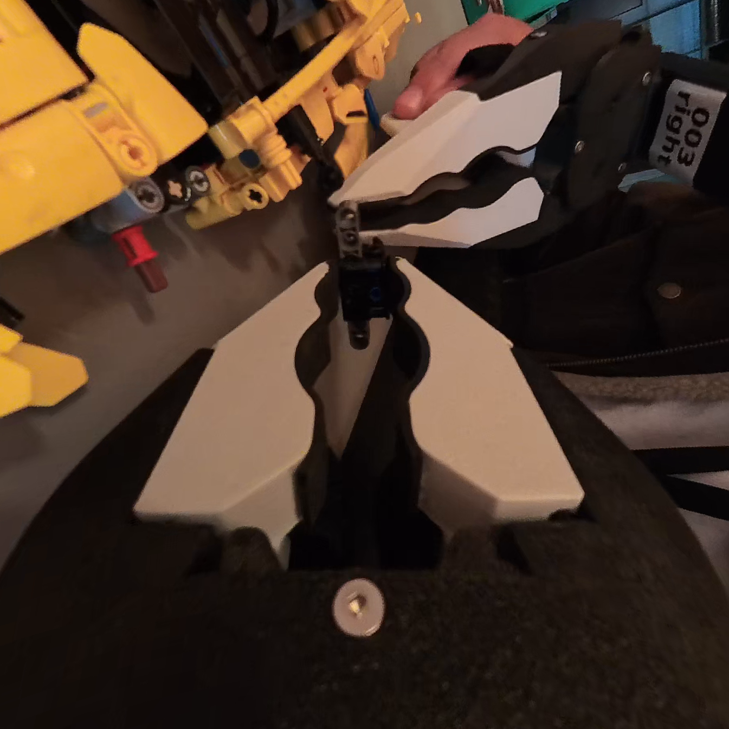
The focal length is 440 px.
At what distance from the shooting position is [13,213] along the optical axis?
0.06 meters

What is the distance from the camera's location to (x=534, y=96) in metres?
0.15

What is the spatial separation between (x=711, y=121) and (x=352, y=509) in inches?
8.16

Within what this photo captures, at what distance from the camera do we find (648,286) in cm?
34.4

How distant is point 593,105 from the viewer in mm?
166

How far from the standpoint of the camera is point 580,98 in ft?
0.53

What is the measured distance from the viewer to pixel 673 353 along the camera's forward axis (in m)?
0.31

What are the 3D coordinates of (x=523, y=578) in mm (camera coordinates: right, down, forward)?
(19, 25, 57)

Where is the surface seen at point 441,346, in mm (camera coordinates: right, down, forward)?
(17, -5, 95)

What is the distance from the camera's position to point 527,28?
0.18m

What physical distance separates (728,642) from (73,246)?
0.442 ft

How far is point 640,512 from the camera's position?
2.63 inches

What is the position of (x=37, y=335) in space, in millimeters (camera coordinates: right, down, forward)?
(-70, -8, 95)

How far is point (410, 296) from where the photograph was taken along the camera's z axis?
11.1 centimetres

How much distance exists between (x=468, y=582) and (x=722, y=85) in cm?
20.8

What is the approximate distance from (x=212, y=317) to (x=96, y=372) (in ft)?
0.12
